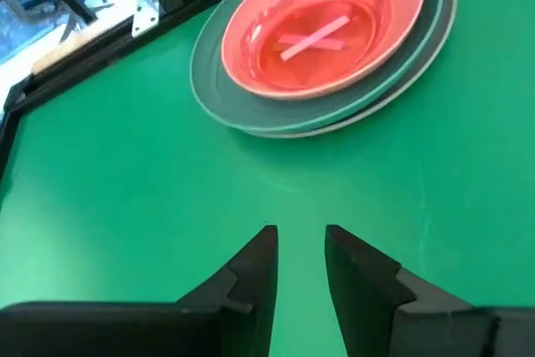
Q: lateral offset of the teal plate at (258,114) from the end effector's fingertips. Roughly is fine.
Estimate: 2 cm to the left.
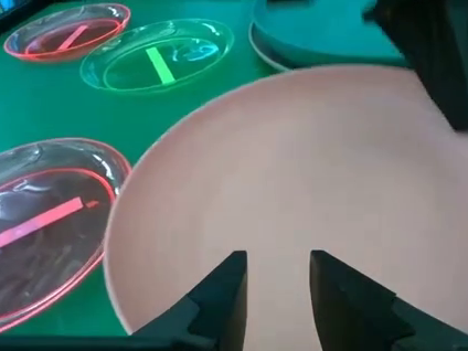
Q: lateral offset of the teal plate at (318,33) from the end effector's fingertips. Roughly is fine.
Estimate: 6 cm to the right.
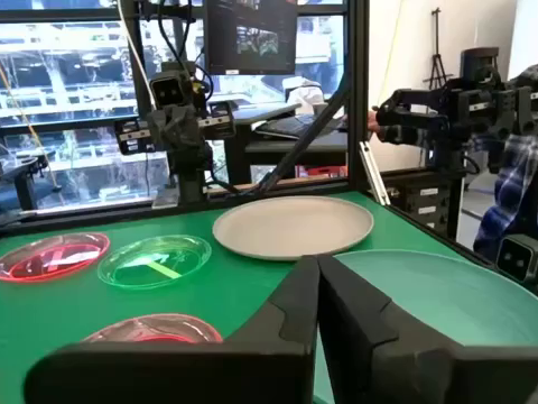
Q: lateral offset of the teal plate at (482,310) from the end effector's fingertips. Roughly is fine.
Estimate: 20 cm to the right.
